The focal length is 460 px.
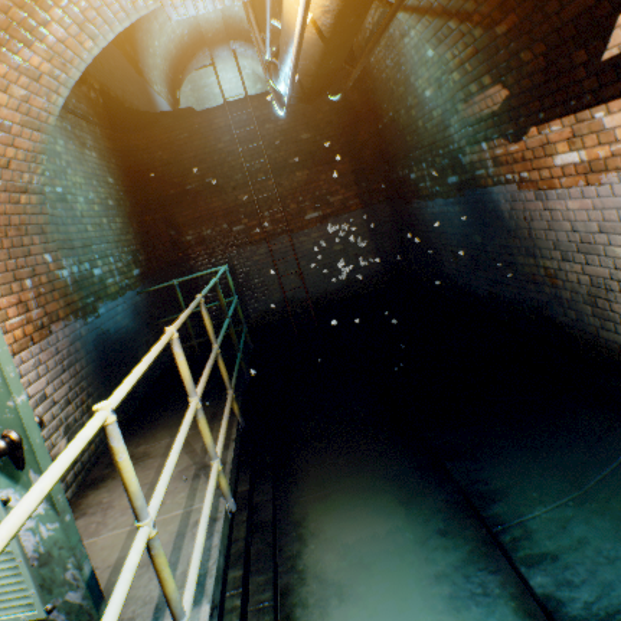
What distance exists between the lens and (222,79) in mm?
20825

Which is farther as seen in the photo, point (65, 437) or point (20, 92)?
point (65, 437)

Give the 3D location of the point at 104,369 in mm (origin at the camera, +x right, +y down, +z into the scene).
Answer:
(-2289, 619, 5137)

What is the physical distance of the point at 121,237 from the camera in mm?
6848

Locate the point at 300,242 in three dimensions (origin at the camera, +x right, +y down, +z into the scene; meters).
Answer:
(-0.21, -1.39, 8.99)

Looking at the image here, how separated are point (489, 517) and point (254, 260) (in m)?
6.36

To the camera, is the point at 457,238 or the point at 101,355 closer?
the point at 101,355

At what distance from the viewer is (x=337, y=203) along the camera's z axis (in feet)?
29.2

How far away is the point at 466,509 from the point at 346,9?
3.78 meters

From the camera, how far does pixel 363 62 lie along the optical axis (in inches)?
114

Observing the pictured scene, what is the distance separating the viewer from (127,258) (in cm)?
685

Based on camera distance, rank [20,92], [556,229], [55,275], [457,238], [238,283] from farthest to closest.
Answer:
[238,283]
[457,238]
[55,275]
[556,229]
[20,92]

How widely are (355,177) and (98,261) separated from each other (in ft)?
16.7

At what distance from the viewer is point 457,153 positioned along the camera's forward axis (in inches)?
210

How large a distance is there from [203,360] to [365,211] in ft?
14.1

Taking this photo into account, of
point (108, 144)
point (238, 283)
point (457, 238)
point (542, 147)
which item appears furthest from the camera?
point (238, 283)

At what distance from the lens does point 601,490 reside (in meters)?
3.47

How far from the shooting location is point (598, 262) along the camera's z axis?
3629 mm

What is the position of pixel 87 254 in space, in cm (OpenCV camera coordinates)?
(-271, -71, 546)

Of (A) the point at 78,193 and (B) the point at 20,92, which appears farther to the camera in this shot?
(A) the point at 78,193

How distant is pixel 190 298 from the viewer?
8894 millimetres

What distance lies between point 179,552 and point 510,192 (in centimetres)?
409

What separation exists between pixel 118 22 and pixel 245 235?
17.2 ft
